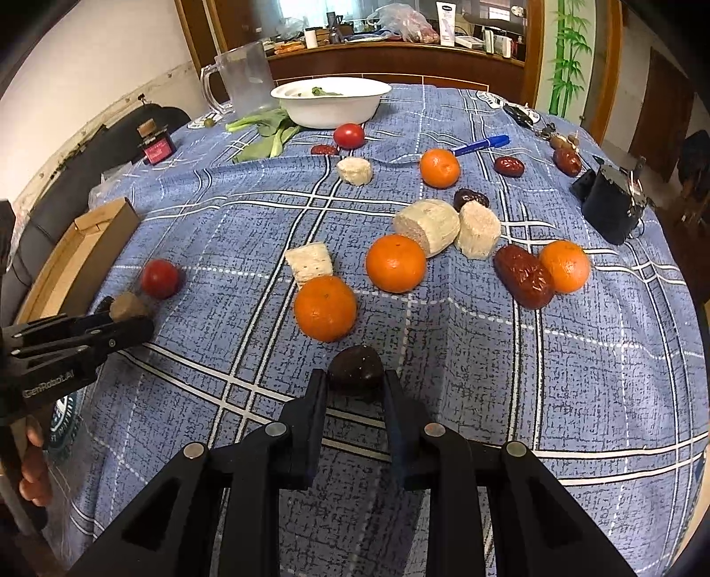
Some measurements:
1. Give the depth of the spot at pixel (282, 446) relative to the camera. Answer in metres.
0.071
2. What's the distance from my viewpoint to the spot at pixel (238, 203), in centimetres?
22.0
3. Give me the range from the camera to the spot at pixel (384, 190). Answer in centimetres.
20.8
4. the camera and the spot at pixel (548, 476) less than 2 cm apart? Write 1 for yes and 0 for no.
0
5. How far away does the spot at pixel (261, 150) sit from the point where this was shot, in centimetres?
27.5
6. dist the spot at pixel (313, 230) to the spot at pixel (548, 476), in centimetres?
19.1
